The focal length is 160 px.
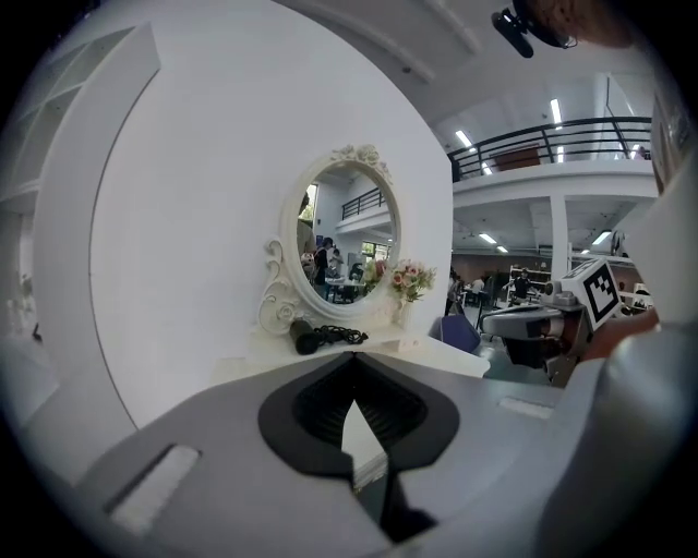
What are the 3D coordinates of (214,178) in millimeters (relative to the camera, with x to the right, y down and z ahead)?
(-411, -295, 365)

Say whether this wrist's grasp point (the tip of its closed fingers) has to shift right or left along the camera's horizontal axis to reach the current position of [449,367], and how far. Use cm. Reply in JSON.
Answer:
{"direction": "right", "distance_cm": 37.8}

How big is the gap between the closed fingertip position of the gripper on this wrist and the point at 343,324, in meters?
0.53

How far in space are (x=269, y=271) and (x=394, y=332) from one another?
0.53m

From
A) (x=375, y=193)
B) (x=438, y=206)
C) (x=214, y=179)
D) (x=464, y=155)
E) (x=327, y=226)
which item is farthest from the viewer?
(x=464, y=155)

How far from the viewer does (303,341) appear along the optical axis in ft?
1.38

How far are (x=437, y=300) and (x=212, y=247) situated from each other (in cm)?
120.1

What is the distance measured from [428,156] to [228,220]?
3.715ft

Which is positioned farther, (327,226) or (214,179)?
(327,226)

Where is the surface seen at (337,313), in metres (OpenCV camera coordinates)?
(-0.052, 0.138, 0.602)

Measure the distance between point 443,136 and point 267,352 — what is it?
17.018 feet

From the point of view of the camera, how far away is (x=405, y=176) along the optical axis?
2.377ft

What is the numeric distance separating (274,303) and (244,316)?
4.17 inches

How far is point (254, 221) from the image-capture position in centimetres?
44.5

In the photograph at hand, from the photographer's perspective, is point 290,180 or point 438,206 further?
point 438,206

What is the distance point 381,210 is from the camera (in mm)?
709

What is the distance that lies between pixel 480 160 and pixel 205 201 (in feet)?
12.11

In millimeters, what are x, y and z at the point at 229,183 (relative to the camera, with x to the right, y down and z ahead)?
(-367, -280, 390)

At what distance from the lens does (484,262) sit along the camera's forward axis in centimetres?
465.7

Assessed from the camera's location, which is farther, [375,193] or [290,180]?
[375,193]

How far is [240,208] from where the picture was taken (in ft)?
1.38

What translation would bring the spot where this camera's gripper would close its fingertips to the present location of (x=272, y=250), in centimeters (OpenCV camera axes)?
(-25.0, -13.4, 36.2)

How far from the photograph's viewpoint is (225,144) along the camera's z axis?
35.6cm

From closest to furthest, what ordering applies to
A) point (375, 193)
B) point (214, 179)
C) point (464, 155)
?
point (214, 179), point (375, 193), point (464, 155)

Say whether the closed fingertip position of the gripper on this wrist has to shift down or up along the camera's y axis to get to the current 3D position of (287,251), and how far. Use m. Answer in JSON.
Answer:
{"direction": "up", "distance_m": 0.131}

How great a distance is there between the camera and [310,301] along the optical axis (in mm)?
540

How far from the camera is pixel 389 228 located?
2.440 ft
